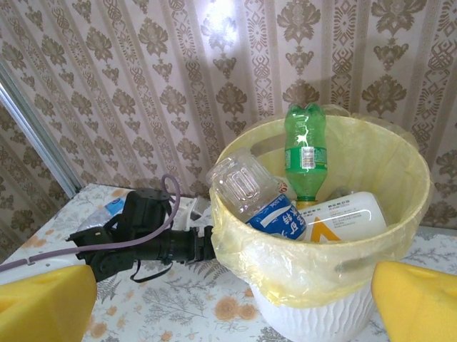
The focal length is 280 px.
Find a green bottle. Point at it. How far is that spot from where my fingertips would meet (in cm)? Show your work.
Where the fingertips would meet: pixel (234, 276), depth: about 9.3 cm
Green bottle: pixel (305, 122), depth: about 40.4 cm
Ahead = object depth - fingertip depth = 40.4 - 9.3 = 31.1 cm
Right of the fingertips: about 10.7 cm
Down from the fingertips: about -10.5 cm
Total distance = sqrt(ahead^2 + right^2 + down^2) = sqrt(31.1^2 + 10.7^2 + (-10.5)^2) = 34.5 cm
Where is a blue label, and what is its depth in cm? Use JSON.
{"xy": [280, 217], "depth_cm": 30.1}
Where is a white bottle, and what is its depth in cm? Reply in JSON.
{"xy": [351, 217], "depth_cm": 32.7}
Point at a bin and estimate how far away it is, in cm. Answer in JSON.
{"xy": [298, 274], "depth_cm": 27.3}
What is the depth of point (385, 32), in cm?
42.3
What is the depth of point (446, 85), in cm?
44.1
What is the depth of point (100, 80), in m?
0.662
